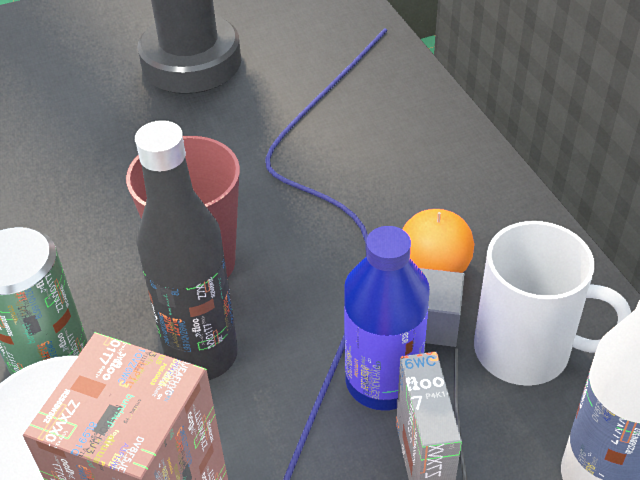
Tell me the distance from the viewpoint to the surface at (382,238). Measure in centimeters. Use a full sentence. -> The camera depth at the surface at (382,238) is 63.2 centimeters.
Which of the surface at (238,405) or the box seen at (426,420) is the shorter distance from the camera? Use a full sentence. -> Of the two, the surface at (238,405) and the box seen at (426,420), the one nearest the camera is the box seen at (426,420).
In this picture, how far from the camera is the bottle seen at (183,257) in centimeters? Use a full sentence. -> The estimated depth of the bottle seen at (183,257) from the camera is 64.4 centimeters.
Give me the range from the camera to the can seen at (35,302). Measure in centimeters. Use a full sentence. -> Looking through the camera, the can seen at (35,302) is about 67.7 centimeters away.
